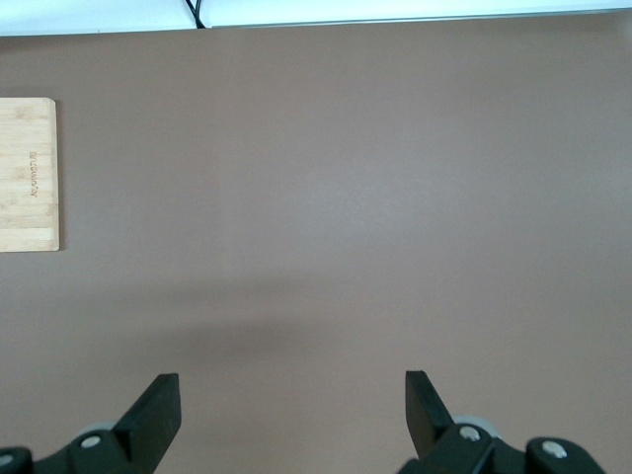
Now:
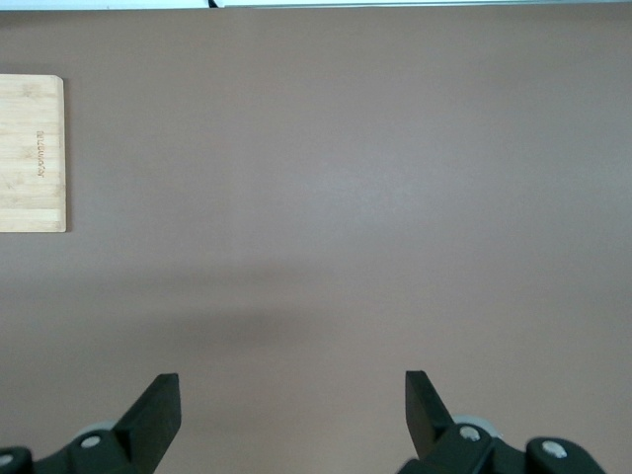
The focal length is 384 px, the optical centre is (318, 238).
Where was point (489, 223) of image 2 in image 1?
[477, 231]
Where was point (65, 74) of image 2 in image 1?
[58, 96]
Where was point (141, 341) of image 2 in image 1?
[135, 357]
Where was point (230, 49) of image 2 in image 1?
[218, 68]
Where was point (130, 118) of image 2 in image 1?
[122, 137]
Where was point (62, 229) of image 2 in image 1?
[55, 248]
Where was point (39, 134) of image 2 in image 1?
[32, 155]
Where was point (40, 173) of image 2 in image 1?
[33, 193]
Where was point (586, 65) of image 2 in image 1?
[565, 75]
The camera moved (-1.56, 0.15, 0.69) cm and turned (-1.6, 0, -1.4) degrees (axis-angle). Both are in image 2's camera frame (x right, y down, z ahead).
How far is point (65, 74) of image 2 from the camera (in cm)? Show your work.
Match in image 1: (58, 96)
Lens distortion: small
Without the rotation = (58, 96) rotated by (1.6, 0, 1.4) degrees = (59, 77)
Parallax in x = 59 - 65 = -6 px, too small to triangulate
Estimated depth: about 59.1 cm
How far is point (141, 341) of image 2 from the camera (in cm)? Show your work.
Match in image 1: (135, 357)
Lens distortion: small
Without the rotation = (135, 357) rotated by (1.6, 0, 1.4) degrees = (134, 341)
Parallax in x = 134 - 141 = -7 px, too small to triangulate
Estimated depth: about 61.0 cm
